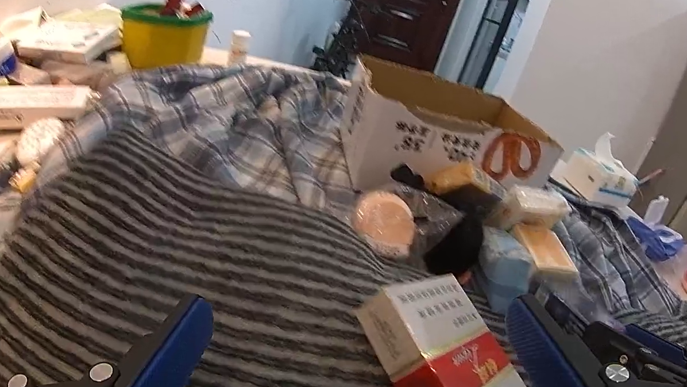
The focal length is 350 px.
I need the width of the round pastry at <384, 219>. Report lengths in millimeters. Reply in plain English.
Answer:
The estimated width of the round pastry at <384, 219> is 40 millimeters.
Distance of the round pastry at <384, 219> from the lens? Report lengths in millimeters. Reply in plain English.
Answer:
The camera is separated from the round pastry at <384, 219> by 225 millimeters.
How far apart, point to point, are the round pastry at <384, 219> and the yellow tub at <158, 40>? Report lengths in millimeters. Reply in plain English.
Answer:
The round pastry at <384, 219> and the yellow tub at <158, 40> are 418 millimeters apart.
